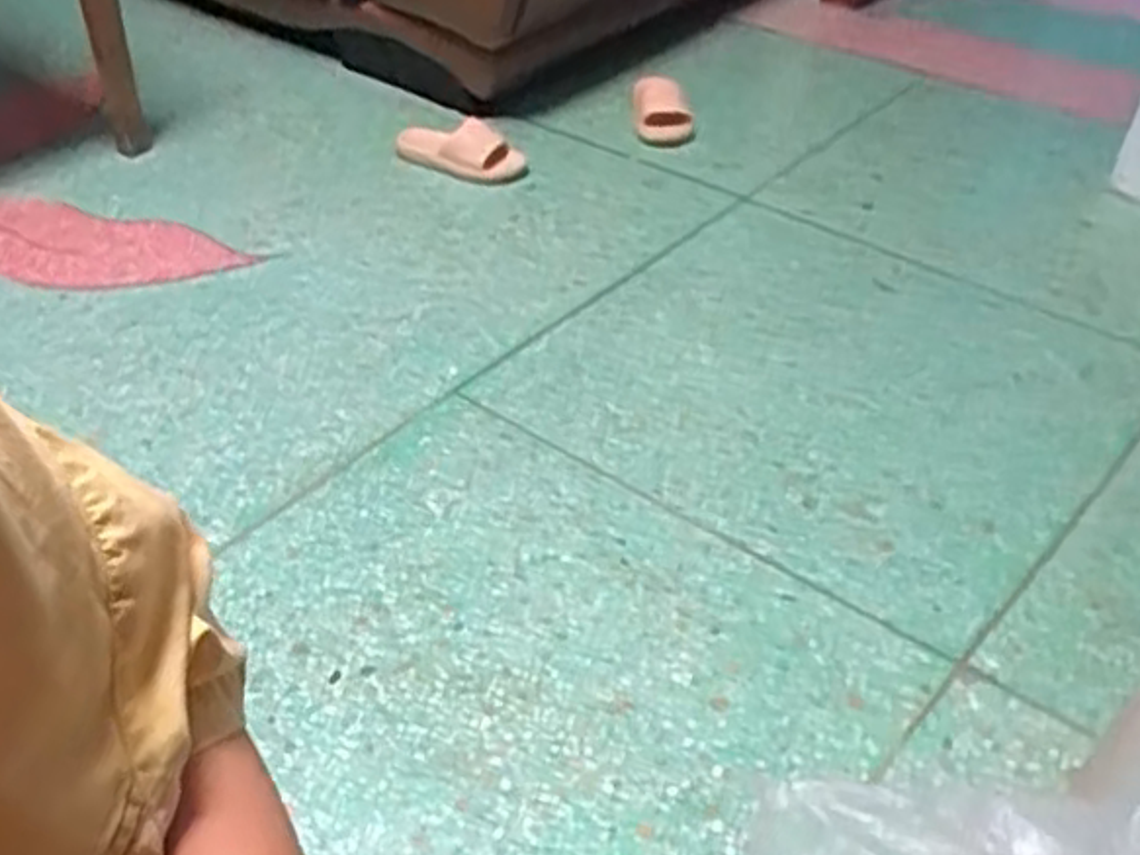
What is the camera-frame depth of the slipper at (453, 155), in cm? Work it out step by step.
Edges: (399, 133), (526, 174)
Real size across the line of sight ≈ 21.5 cm
Apparent size = √((526 − 399)² + (174 − 133)²) = 133 px
Focal length ≈ 1140 px
Distance from the camera = focal length × real size / apparent size = 1140 × 21.5 / 133 = 184.3 cm
